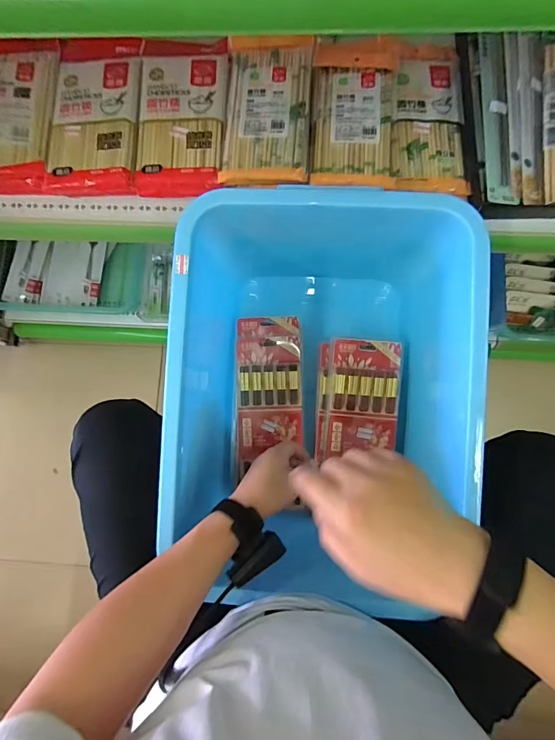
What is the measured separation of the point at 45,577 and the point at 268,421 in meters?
1.07

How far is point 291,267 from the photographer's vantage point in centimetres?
67.6

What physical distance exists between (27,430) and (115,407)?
893 millimetres

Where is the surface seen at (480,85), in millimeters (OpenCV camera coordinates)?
(279, -391, 541)

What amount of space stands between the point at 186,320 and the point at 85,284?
606mm

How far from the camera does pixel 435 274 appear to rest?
1.855 ft

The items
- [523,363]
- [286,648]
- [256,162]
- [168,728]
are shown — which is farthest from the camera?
[523,363]

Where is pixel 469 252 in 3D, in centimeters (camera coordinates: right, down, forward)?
(22.7, -13.9, 46.4)

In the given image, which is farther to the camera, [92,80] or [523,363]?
[523,363]

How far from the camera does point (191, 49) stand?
0.58 metres

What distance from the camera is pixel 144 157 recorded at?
534 millimetres

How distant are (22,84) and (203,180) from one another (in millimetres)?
313

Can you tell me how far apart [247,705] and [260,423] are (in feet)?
1.37

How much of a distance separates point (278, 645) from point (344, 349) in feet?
1.40

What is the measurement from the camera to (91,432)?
53.3cm

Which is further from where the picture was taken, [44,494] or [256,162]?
[44,494]

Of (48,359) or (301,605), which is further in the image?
(48,359)

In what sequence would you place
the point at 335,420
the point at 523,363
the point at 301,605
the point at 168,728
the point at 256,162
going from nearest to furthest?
the point at 168,728 → the point at 301,605 → the point at 256,162 → the point at 335,420 → the point at 523,363

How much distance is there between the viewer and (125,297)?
0.97m

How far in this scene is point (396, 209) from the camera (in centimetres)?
50.5

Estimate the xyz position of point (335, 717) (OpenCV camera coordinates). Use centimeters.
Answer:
(4.0, 23.9, 26.9)

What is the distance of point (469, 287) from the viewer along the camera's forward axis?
18.32 inches

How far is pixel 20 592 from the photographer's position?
3.920 feet
